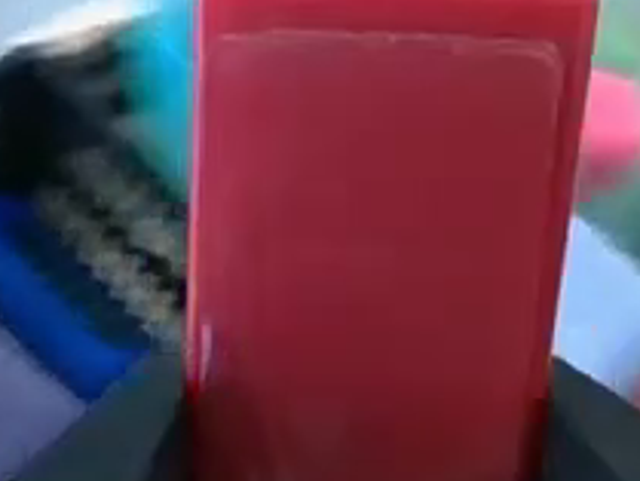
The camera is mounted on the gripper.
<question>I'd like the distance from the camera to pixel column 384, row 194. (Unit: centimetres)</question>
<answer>8.6 cm.</answer>
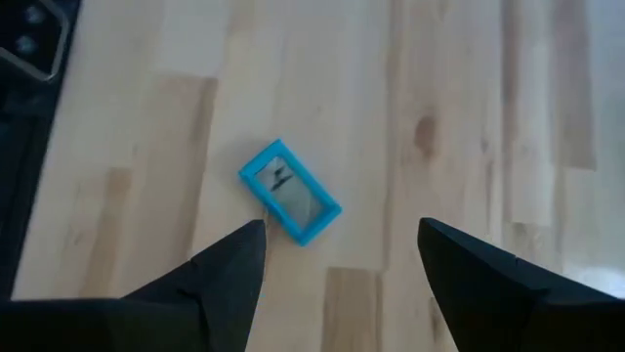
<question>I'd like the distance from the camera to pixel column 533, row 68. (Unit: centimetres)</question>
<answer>26.5 cm.</answer>
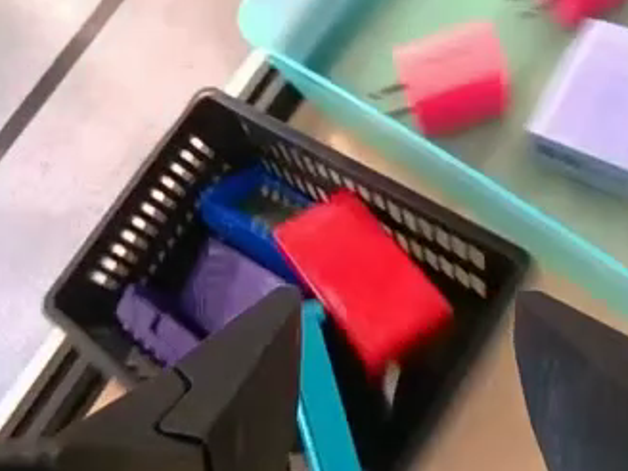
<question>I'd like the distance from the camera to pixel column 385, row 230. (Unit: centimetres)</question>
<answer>22.7 cm.</answer>
